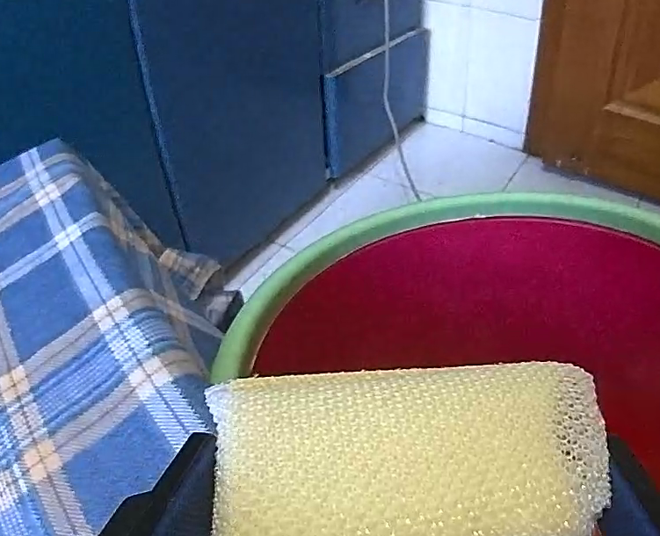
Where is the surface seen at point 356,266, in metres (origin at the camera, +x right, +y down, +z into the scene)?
(0.013, -0.001, 0.274)

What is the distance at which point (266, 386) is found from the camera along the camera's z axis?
0.380 ft

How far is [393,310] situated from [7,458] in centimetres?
20.8

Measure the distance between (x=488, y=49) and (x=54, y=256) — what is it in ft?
3.91

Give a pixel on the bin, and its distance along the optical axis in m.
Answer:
(512,209), 0.280 m

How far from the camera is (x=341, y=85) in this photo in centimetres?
105.0

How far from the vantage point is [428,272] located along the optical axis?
29.3 cm

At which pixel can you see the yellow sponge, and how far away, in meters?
(402, 477), 0.099 meters

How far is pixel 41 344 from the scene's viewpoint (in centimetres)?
19.2

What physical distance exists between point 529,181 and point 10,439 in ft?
3.94

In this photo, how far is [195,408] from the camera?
164 mm

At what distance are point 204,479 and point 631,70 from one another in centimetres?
114.5

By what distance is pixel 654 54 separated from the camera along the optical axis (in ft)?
2.92

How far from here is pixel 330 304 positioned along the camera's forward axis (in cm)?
26.7

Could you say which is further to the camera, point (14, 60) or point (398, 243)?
point (14, 60)

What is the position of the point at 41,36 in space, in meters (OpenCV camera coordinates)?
(-0.342, -0.266, 0.524)

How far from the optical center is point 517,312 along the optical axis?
1.005ft

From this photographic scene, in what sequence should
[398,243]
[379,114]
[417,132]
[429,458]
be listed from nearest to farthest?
[429,458]
[398,243]
[379,114]
[417,132]

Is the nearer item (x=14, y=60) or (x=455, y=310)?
(x=455, y=310)
